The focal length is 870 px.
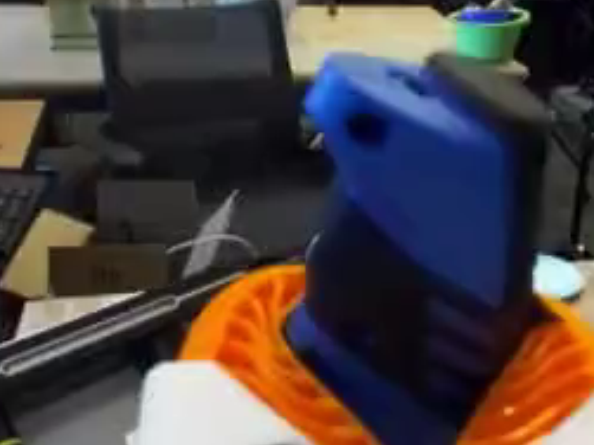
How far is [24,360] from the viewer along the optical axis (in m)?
0.272

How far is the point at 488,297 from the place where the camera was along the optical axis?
0.524 ft

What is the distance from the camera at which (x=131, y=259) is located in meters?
1.121

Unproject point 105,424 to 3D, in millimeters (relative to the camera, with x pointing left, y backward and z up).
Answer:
(61, -287, -65)

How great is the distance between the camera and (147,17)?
228.5 centimetres

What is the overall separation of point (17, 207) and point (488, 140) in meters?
0.983

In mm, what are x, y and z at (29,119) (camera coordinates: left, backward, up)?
(561, -1940, 218)

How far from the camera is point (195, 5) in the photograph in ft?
7.677

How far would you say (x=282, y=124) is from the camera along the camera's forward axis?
2378mm

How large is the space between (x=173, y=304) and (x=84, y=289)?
831 millimetres

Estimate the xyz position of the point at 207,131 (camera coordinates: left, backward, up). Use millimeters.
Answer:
(225, -2288, 234)

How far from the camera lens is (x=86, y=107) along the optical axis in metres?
2.264

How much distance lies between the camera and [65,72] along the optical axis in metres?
2.299

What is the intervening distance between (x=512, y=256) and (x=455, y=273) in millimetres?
11

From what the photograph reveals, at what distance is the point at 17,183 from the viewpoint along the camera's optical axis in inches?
43.26
